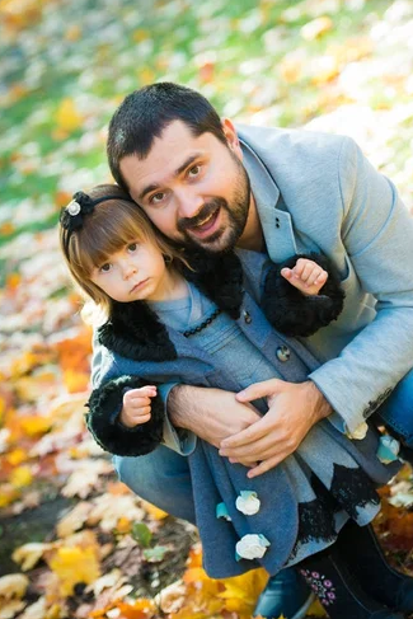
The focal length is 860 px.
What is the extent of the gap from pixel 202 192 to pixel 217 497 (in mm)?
811

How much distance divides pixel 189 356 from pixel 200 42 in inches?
181

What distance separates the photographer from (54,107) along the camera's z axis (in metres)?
7.01

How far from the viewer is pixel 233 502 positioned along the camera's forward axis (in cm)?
227

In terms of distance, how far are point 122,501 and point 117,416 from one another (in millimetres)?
1145

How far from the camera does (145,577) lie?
9.42 feet

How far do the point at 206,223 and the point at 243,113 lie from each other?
119 inches

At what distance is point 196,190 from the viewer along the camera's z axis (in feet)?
7.10

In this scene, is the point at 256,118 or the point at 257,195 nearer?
the point at 257,195

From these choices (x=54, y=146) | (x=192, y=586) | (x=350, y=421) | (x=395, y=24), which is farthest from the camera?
(x=54, y=146)

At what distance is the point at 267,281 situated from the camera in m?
2.22

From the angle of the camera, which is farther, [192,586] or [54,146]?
[54,146]

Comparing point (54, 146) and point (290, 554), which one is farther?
point (54, 146)

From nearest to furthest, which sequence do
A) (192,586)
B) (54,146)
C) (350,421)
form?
(350,421)
(192,586)
(54,146)

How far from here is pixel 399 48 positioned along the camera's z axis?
4.55 m

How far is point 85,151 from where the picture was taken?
5.97m

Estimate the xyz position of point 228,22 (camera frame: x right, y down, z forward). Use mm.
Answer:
(158, -2097, 6297)

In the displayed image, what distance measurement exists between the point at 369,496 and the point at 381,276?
577mm

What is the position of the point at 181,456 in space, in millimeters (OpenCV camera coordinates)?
(-72, 421, 2454)

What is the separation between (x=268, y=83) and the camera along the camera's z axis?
16.8 feet

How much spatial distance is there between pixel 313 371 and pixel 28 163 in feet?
15.2

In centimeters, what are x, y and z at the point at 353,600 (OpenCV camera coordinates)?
(38, 75, 219)

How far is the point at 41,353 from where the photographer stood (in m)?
4.36
